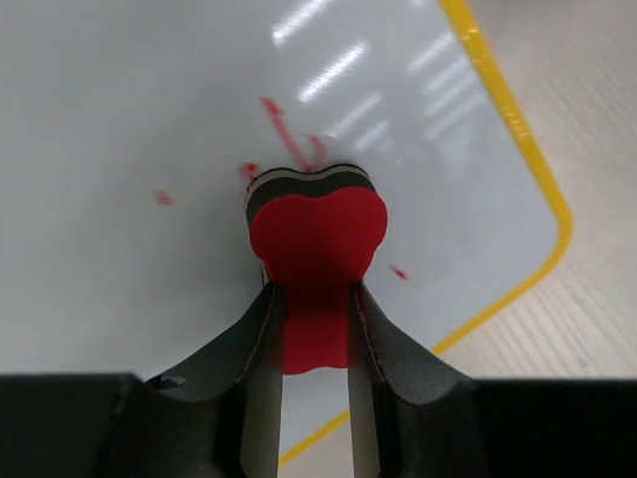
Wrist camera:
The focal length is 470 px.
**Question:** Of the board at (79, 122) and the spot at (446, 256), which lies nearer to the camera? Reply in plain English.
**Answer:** Of the board at (79, 122) and the spot at (446, 256), the lower depth value goes to the board at (79, 122).

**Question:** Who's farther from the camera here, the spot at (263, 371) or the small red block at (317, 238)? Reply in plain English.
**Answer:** Comparing the spot at (263, 371) with the small red block at (317, 238), the object at greater depth is the small red block at (317, 238).

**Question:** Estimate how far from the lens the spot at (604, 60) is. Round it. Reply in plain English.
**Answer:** The spot at (604, 60) lies at roughly 8 inches from the camera.

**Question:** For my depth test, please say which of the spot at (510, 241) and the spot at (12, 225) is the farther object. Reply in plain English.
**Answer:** Seen from the camera, of the spot at (510, 241) and the spot at (12, 225) the further one is the spot at (510, 241).

